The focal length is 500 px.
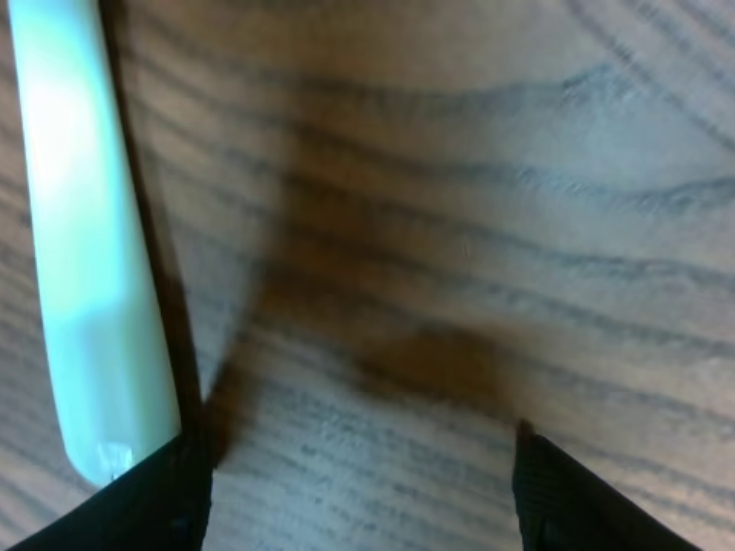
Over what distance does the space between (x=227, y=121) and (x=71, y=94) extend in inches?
0.98

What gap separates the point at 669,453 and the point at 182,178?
0.342 feet

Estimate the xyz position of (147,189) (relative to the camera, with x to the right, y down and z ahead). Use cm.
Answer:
(-3.8, -1.5, 8.5)

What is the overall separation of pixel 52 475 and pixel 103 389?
0.092 feet

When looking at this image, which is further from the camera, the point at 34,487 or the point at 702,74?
the point at 34,487

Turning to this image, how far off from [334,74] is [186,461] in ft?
0.222

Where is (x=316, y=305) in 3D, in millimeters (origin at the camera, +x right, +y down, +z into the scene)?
(-9, 5, 89)

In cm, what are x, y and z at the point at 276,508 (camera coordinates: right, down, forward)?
(-1.9, 4.8, 10.1)

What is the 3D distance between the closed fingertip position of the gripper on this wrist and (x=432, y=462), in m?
0.015

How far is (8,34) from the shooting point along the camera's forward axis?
0.079m

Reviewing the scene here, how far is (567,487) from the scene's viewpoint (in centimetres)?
7.2

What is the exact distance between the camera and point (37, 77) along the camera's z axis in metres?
0.079

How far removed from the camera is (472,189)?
0.083 m

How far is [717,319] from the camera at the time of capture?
0.289ft

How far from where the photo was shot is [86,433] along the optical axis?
0.093m

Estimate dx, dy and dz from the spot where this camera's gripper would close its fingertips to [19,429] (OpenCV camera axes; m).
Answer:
(-0.068, -0.003, 0.003)

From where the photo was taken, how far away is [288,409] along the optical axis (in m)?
0.095

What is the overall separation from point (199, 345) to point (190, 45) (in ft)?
0.169

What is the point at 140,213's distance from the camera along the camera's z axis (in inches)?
3.39

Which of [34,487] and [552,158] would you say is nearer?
[552,158]

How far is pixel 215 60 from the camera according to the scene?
79 mm

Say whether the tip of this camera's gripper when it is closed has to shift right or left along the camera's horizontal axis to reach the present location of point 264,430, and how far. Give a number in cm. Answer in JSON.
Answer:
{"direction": "left", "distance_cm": 1.9}
